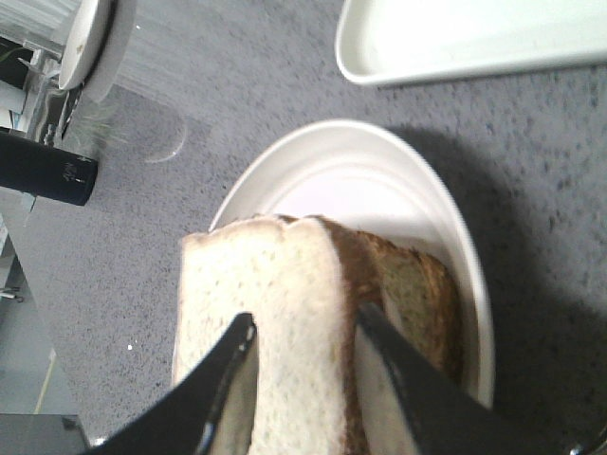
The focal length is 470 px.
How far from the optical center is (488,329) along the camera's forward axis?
0.134m

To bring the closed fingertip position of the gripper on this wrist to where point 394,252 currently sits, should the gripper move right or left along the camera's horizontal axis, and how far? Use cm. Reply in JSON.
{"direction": "right", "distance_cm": 3.2}

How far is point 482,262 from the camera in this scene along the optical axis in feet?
0.565

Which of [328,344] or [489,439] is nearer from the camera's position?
[489,439]

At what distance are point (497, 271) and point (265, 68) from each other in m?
0.239

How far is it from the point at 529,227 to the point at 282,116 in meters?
0.187

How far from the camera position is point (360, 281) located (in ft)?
0.447

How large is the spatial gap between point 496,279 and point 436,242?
25 mm

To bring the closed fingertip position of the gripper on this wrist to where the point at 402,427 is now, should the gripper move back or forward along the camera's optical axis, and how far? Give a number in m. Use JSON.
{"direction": "back", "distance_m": 0.049}

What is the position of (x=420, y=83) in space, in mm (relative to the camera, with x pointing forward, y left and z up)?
(218, -56, 62)

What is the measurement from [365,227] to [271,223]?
0.185 feet

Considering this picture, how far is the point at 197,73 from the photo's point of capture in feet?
1.476

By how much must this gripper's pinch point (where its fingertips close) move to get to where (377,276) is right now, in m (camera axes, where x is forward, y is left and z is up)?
(0.023, -0.020, 0.014)

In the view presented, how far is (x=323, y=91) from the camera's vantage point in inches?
10.97

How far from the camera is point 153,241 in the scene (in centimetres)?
42.7

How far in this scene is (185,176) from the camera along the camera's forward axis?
409 mm

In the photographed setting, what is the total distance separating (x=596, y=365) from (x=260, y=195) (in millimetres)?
182

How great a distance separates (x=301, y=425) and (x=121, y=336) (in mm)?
332

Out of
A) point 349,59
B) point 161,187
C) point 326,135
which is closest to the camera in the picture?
point 326,135

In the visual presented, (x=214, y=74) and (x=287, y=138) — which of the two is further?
(x=214, y=74)

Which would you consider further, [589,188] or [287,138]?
[287,138]

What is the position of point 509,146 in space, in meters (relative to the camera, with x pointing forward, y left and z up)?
(0.174, -0.078, 0.026)

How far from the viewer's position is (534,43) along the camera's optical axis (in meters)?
0.171

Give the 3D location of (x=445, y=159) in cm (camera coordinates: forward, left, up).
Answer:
(19.6, -6.1, 2.4)

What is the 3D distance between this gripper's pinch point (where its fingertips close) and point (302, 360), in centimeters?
2.8

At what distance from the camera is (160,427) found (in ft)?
0.224

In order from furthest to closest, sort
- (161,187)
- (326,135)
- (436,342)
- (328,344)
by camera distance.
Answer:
(161,187) → (326,135) → (436,342) → (328,344)
